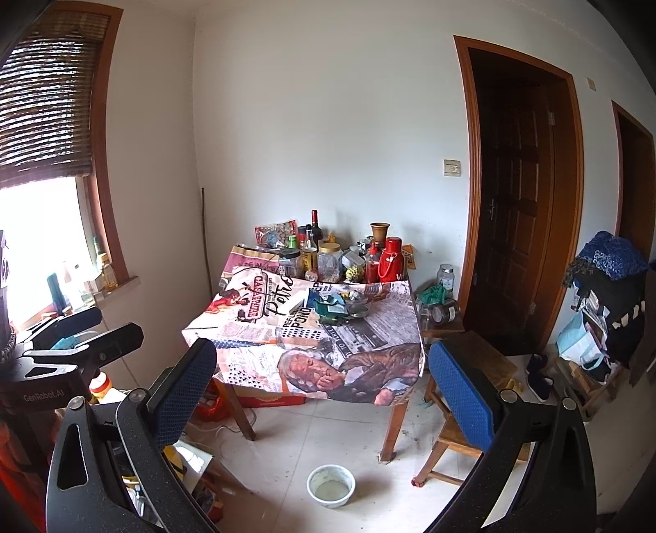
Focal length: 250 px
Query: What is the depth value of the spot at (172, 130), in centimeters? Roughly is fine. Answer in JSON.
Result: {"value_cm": 106}
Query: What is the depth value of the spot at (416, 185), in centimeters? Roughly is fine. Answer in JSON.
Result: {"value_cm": 113}
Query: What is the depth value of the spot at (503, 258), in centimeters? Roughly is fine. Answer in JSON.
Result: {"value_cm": 177}
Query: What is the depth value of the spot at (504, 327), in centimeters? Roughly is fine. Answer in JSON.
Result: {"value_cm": 176}
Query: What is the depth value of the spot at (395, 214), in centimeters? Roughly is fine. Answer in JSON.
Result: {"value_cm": 121}
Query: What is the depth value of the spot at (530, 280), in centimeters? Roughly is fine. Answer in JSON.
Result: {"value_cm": 144}
